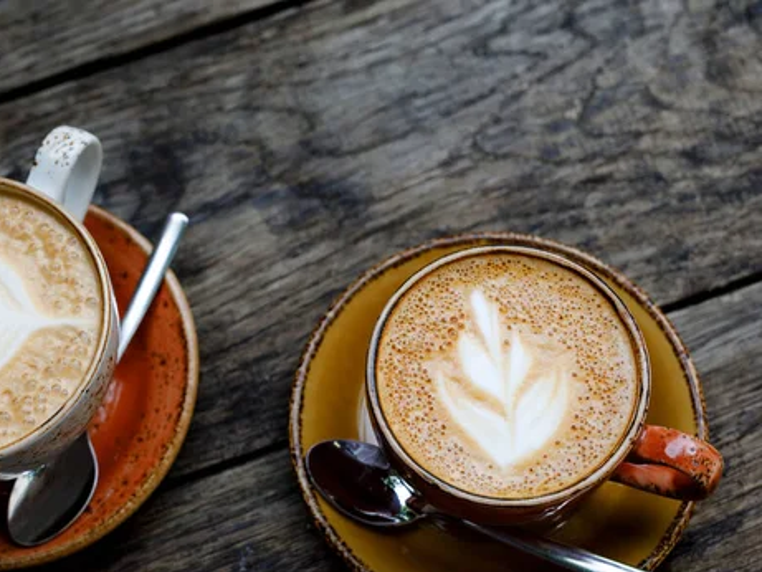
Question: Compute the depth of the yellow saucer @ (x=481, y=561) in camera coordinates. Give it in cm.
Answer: It's roughly 54.2 centimetres from the lens.

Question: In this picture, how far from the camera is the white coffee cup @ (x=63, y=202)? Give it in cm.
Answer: I'd estimate 55.5 centimetres.

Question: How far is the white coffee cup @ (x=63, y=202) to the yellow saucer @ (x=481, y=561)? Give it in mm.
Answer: That's roughly 189 millimetres.

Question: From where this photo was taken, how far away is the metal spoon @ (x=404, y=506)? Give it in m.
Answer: Around 0.543 metres.

